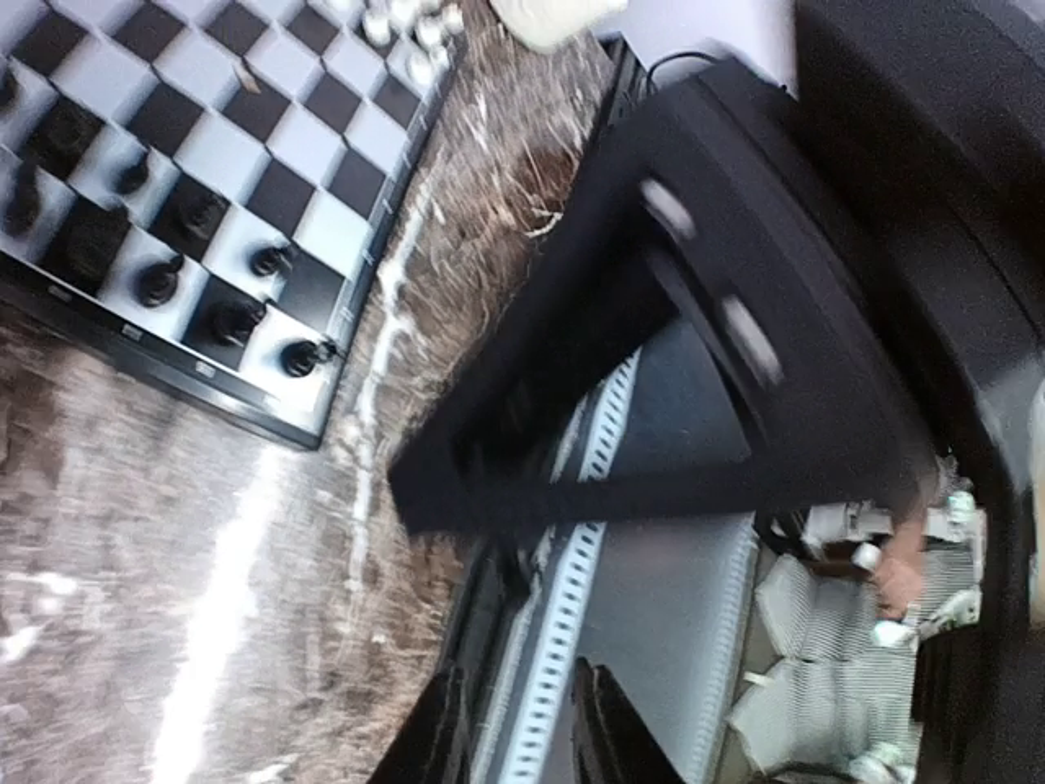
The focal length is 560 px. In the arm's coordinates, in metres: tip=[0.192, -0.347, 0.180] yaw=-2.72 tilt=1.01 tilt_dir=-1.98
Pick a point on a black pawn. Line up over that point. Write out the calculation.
Black pawn: pixel (133, 178)
Going straight down, the gripper lands at: (216, 581)
Offset right in the picture ≈ -0.058 m
Offset up in the picture ≈ 0.148 m
Picture right, in the arm's axes = (cos(yaw), sin(yaw)) = (cos(-2.72), sin(-2.72)) = (-0.912, -0.409)
Picture up, in the arm's axes = (-sin(yaw), cos(yaw)) = (0.409, -0.912)
Move = offset right * picture right + offset up * picture up = -0.058 * (-0.912, -0.409) + 0.148 * (0.409, -0.912) = (0.113, -0.111) m
Target = tip + move = (0.192, -0.347) + (0.113, -0.111) = (0.305, -0.458) m
Distance to move = sqrt(0.113^2 + (-0.111)^2) = 0.158 m
Already lined up (within 0.02 m)? 0.158 >= 0.02, so no
